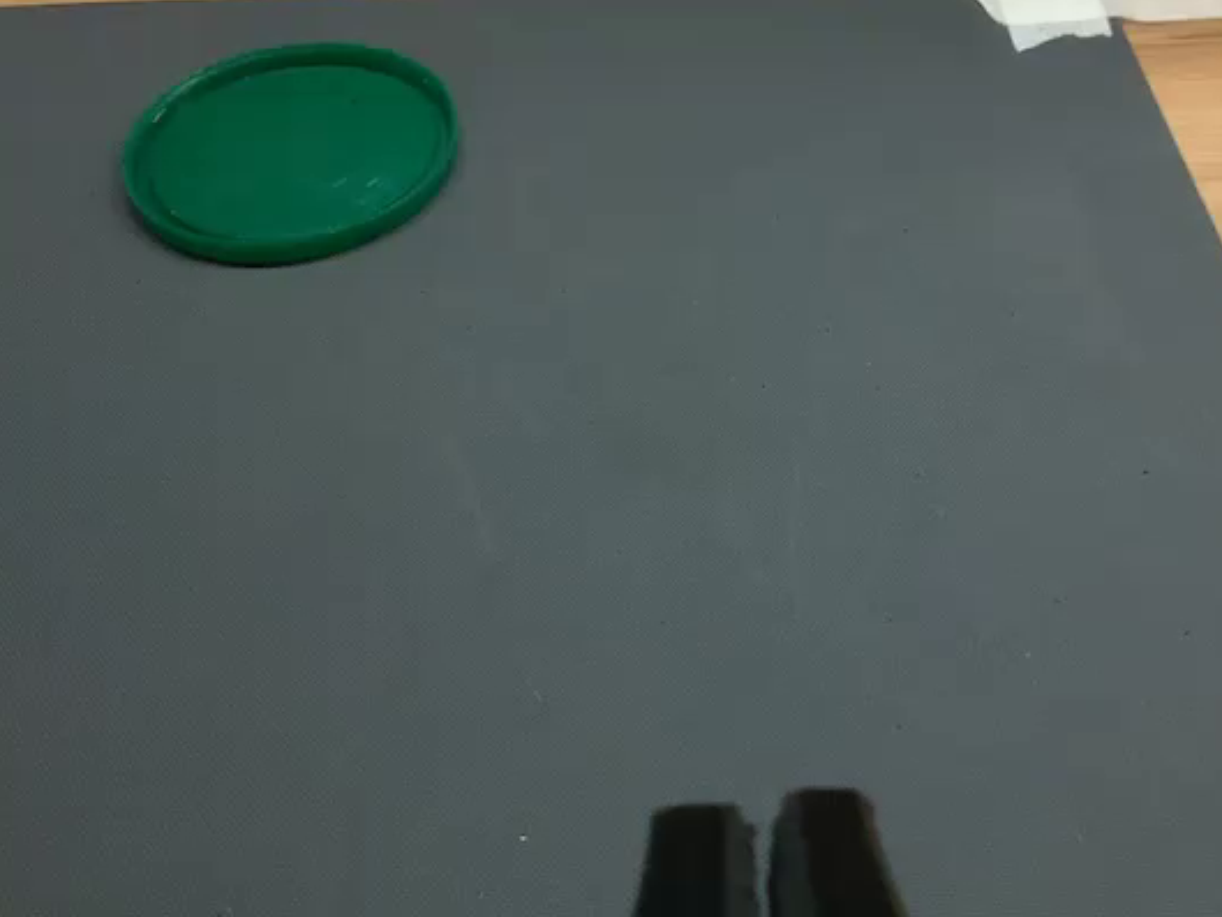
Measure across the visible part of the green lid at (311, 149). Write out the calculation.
True span ≈ 8.6 cm
Opposite edges: (125, 181), (455, 126)
Apparent span = √((455 - 125)² + (181 - 126)²) = 335 px
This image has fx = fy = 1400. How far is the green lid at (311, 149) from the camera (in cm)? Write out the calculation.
Depth = focal length · true span / apparent span = 1400 · 8.6 / 335 = 35.9 cm
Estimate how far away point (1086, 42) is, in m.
0.422
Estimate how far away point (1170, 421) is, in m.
0.318
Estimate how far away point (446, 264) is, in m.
0.355
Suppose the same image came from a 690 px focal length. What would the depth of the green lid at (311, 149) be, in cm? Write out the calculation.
Depth = focal length · true span / apparent span = 690 · 8.6 / 335 = 17.7 cm
